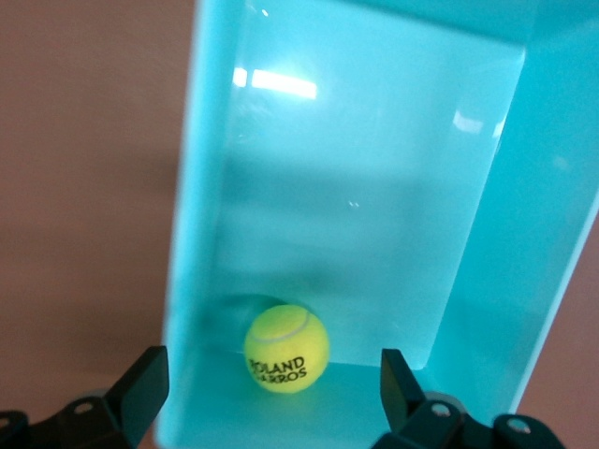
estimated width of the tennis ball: 66 millimetres
